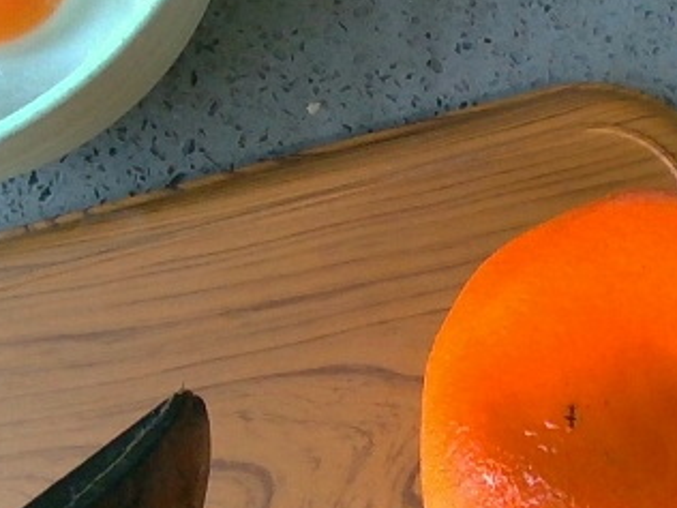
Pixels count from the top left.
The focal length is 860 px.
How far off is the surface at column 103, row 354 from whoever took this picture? It's roughly 179 mm from the lens.
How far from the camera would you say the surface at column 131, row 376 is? It's roughly 177 mm from the lens.
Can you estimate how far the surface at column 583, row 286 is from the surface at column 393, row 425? approx 65 mm
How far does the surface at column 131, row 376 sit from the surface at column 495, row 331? Around 86 mm.
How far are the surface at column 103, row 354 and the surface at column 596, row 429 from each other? About 106 mm, straight-line.
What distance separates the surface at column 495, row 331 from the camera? About 120 mm.
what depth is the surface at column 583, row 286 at It's about 117 mm away.
